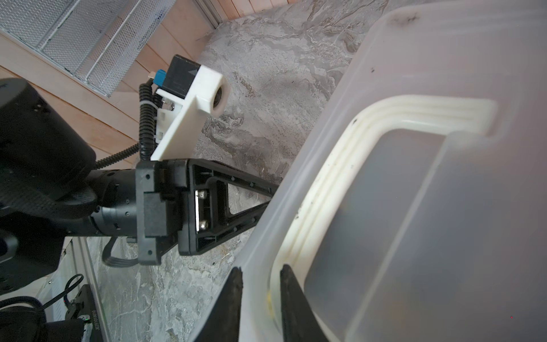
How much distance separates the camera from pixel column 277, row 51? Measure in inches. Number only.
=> 15.3
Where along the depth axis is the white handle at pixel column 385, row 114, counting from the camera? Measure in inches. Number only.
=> 3.6
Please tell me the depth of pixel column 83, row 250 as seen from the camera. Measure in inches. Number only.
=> 19.2
